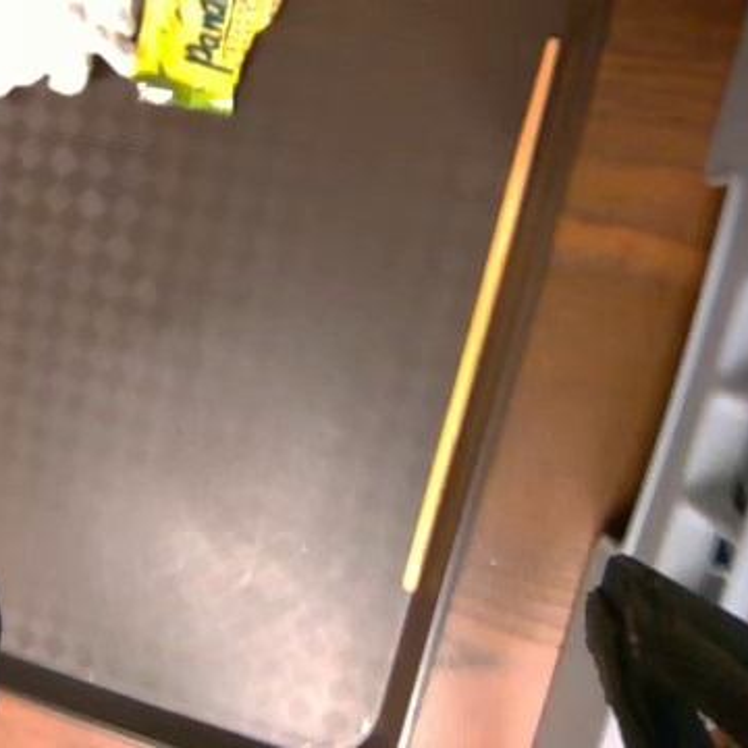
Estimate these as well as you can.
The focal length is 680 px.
Prompt: Along the image's horizontal axis, which side of the jaws does the yellow-green snack wrapper at (x=179, y=59) fall on?
Response: Left.

Prompt: i want the yellow-green snack wrapper at (x=179, y=59) where the white tissue at (x=13, y=42) is. how far left/right, up/down and forward/back in camera terms? Report lengths in cm.
Response: 7.2 centimetres to the left, then 0.8 centimetres up, then 0.1 centimetres forward.

Prompt: Should the gripper move right or left so that it ends up farther from the black tray at (x=185, y=283)?
Response: Right.

Prompt: Vertically in the frame, which direction is the black tray at (x=185, y=283) from the yellow-green snack wrapper at (x=179, y=59): down or up?
Response: Down.

